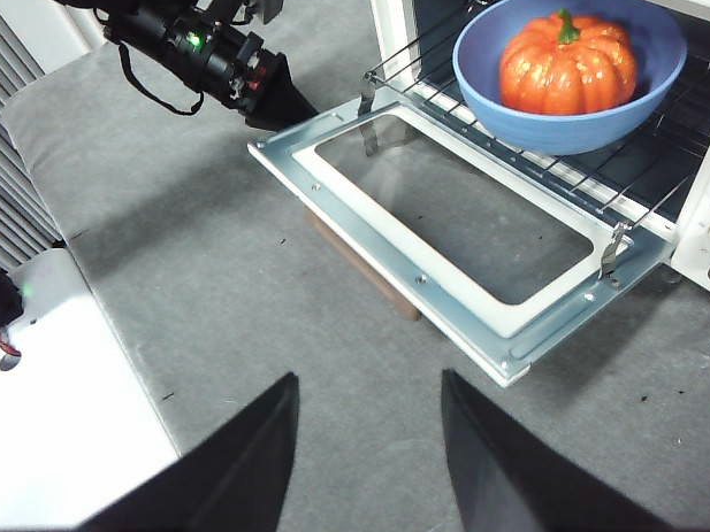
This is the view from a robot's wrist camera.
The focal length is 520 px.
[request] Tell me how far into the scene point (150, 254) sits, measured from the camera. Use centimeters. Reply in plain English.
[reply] Looks like 48.1 cm.
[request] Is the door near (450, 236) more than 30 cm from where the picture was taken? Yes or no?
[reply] yes
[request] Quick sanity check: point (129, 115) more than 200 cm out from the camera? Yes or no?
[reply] no
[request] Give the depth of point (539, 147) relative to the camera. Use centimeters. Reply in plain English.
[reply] I'd estimate 31.4 cm.
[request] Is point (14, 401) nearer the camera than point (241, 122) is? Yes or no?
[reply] yes
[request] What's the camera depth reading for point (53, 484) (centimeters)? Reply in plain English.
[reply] That's 37.1 cm.
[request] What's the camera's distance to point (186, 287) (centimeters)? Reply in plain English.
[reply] Somewhere near 44.9 cm.
